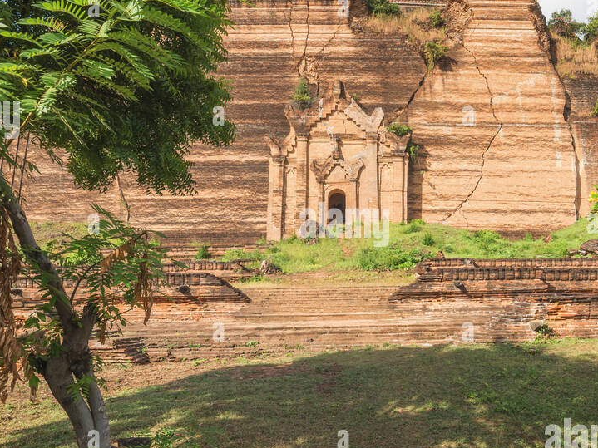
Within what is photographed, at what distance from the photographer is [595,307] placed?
9162 millimetres

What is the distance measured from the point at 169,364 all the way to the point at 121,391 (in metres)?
1.88

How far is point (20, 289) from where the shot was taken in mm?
11808

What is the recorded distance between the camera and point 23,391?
8681mm

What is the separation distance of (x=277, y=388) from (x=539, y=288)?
7.99 metres

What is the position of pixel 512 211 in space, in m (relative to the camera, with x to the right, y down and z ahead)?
(12.92, -0.73, 26.24)

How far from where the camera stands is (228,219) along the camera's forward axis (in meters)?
26.7

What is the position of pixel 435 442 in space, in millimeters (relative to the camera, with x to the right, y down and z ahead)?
(1552, 2473, 4806)

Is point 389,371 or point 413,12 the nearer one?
point 389,371

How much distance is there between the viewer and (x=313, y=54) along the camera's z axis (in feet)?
94.8

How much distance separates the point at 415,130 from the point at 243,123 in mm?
10280

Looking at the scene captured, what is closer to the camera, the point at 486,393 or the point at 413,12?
the point at 486,393

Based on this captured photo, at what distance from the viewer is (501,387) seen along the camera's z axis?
19.7 ft

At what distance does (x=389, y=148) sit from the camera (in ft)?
83.0

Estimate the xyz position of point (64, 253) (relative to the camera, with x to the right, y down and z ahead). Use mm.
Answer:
(-1598, 223, 3321)

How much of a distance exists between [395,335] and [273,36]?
2393 centimetres

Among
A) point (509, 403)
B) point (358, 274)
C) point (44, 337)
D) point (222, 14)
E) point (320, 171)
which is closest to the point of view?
point (44, 337)

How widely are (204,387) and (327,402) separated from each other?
2227 millimetres

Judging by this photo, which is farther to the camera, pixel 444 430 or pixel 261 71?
pixel 261 71

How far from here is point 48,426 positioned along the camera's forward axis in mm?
6393

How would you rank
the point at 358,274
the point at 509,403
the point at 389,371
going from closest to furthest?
1. the point at 509,403
2. the point at 389,371
3. the point at 358,274

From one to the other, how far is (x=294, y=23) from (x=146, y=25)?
27.8 m

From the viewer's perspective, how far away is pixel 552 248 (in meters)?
20.9
